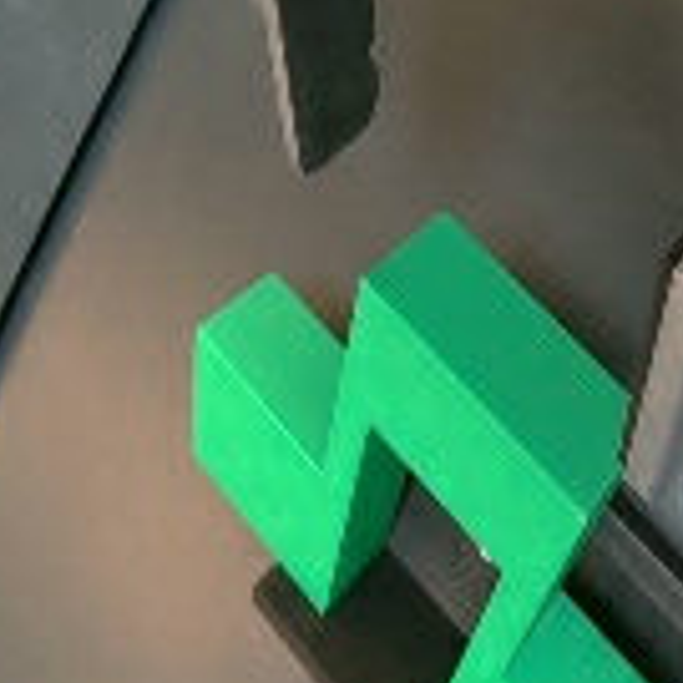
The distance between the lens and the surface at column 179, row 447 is 30 cm.
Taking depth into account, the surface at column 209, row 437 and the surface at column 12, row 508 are 13 cm apart.
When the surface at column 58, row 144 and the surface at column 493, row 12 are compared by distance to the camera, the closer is the surface at column 493, row 12.
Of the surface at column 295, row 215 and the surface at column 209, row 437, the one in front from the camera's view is the surface at column 209, row 437.
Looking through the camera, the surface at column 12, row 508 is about 33 cm away.
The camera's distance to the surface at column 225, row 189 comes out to 30 cm.
